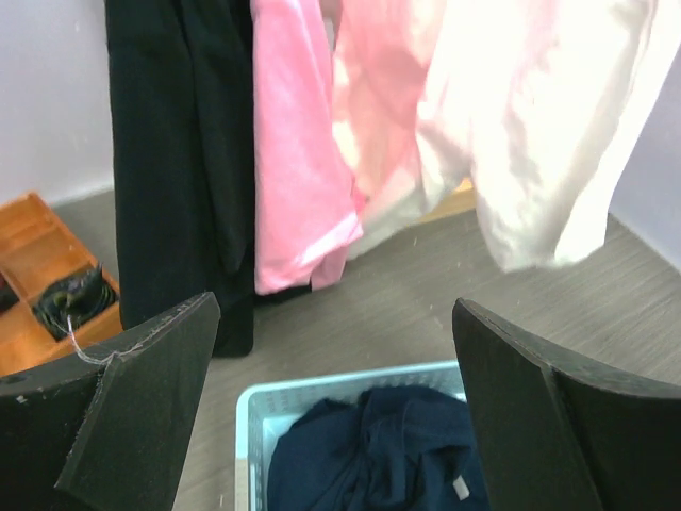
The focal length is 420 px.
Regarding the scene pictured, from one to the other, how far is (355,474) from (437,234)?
14.84 inches

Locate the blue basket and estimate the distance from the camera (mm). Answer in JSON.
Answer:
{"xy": [255, 402], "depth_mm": 419}

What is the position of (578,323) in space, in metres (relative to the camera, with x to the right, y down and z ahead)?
(0.322, 0.088, 0.560)

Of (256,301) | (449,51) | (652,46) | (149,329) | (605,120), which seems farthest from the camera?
(256,301)

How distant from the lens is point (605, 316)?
0.567m

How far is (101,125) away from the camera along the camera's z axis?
1.990 feet

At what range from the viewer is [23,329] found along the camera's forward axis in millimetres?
508

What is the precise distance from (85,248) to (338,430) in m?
0.400

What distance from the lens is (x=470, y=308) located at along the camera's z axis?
13.1 cm

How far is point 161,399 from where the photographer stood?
10.3 centimetres

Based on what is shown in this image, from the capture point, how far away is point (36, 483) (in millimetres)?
64

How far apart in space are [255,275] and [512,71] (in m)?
0.233

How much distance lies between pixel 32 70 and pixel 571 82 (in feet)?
1.999

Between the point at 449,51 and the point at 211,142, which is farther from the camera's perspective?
the point at 449,51

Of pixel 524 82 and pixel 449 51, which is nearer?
pixel 524 82

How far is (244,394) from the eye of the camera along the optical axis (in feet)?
1.318

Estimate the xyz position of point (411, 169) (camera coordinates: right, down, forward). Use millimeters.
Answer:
(63, -79, 373)

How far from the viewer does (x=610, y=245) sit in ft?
2.114
